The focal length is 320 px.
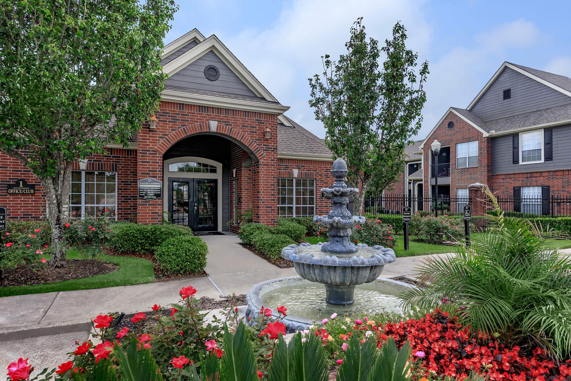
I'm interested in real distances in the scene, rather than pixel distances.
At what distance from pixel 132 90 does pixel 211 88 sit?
4.25m

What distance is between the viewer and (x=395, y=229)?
1535cm

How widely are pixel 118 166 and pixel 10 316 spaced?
727 cm

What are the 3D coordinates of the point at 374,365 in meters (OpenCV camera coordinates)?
(0.35, 0.69, 1.25)

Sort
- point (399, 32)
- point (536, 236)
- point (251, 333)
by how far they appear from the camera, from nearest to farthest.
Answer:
point (251, 333) < point (536, 236) < point (399, 32)

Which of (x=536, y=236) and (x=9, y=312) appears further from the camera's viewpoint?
(x=9, y=312)

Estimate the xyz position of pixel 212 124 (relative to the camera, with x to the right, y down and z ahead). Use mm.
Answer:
(-2492, -2255, 10898)

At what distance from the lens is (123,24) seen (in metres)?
6.96

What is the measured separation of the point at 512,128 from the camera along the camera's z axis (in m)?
19.2

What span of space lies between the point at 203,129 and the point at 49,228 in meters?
5.19

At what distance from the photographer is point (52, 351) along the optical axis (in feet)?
12.2

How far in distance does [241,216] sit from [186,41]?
7.22 m

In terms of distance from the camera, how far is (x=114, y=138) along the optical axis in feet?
27.9

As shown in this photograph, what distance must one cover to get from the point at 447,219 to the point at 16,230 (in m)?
14.7

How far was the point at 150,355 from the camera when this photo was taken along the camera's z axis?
3.92 ft

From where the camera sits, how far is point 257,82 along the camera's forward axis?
11.9 meters

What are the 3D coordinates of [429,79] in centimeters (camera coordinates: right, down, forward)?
(464, -359, 1027)

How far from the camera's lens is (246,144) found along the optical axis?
37.5 feet

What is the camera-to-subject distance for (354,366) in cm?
125

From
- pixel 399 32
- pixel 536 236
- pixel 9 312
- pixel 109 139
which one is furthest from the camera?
pixel 399 32

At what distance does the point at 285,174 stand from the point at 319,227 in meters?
2.66

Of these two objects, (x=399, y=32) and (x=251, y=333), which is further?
(x=399, y=32)

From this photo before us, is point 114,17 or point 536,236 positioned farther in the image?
point 114,17
